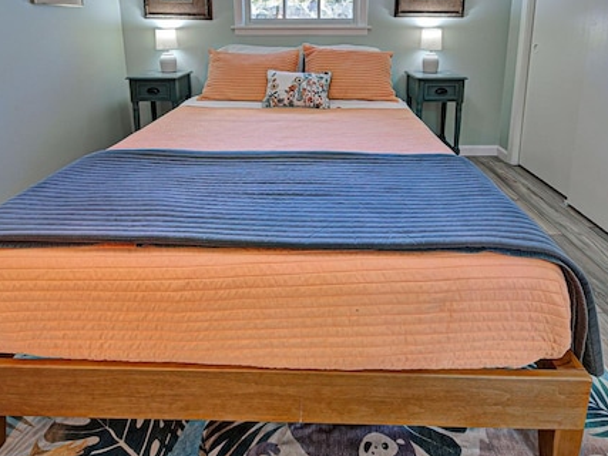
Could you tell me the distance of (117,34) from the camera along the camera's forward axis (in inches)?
169

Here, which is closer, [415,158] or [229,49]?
[415,158]

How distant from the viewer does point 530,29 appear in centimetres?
410

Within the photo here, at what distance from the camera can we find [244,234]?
55.6 inches

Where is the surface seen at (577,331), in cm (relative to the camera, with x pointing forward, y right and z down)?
(141, 67, 25)

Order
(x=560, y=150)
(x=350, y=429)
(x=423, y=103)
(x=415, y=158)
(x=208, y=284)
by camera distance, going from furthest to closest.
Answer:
(x=423, y=103) > (x=560, y=150) > (x=415, y=158) > (x=350, y=429) > (x=208, y=284)

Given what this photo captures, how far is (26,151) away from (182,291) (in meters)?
2.24

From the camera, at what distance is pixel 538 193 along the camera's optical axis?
373cm

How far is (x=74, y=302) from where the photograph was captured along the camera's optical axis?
1336mm

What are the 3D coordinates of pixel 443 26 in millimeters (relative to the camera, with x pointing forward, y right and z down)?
(4357, 1053, -1524)

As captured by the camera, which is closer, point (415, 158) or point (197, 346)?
point (197, 346)

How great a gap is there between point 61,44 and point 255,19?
150 cm

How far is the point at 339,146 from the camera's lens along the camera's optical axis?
2.48 m

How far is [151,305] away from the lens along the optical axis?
4.36 ft

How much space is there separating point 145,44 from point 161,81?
0.54 meters

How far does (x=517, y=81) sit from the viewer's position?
4258 millimetres

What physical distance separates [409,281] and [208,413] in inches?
23.4

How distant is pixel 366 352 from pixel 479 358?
0.27m

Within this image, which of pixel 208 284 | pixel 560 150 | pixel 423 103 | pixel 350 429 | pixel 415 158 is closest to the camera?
pixel 208 284

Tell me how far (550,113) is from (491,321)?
290 cm

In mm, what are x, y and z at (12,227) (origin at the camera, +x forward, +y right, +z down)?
(1441, -750, -2)

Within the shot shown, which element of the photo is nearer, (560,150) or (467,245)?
(467,245)

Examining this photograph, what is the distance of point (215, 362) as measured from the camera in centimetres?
136
